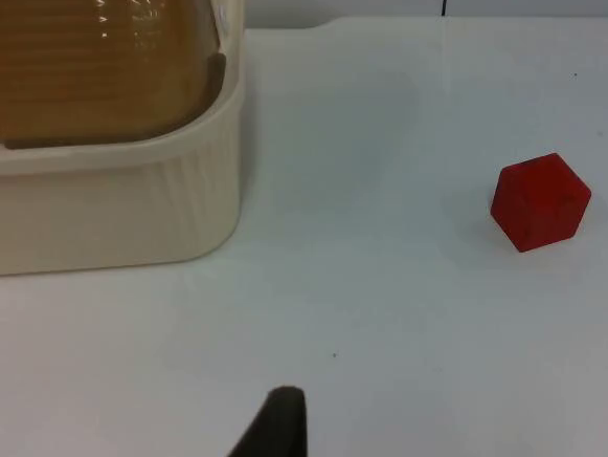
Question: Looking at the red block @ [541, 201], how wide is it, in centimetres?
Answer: 7.8

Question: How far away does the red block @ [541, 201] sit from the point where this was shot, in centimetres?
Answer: 47.6

